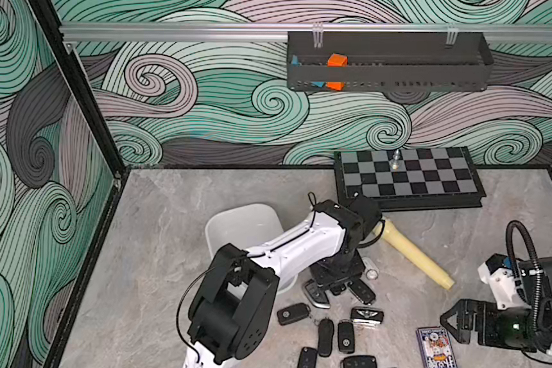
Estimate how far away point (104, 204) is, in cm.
121.7
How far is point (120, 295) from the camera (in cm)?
99.4
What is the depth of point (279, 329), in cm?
95.1
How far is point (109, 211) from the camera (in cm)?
120.8
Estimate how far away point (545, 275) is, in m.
0.610
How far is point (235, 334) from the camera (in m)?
0.585
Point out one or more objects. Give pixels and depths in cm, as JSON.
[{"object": "black VW key fob", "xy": [299, 311], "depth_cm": 95.9}, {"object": "blue playing cards box", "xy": [434, 342], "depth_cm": 90.3}, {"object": "black plain key fob", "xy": [326, 326], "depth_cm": 93.6}, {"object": "black Bentley key fob", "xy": [360, 315], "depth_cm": 95.2}, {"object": "black VW flip key", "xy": [347, 334], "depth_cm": 92.5}, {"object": "black silver chessboard", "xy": [380, 179], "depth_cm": 116.4}]
